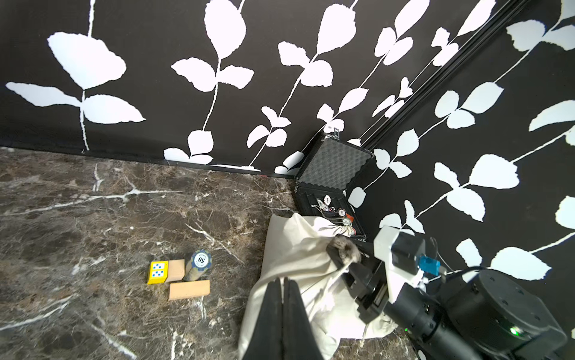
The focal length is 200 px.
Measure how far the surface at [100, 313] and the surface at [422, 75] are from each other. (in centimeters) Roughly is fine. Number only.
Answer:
101
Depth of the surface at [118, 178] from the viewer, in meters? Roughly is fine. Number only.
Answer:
0.46
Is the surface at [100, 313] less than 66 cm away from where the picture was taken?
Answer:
yes
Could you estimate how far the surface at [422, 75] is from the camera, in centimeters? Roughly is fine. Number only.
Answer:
69
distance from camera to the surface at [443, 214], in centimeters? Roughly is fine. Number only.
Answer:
68
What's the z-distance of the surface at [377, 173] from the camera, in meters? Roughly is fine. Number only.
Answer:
0.87
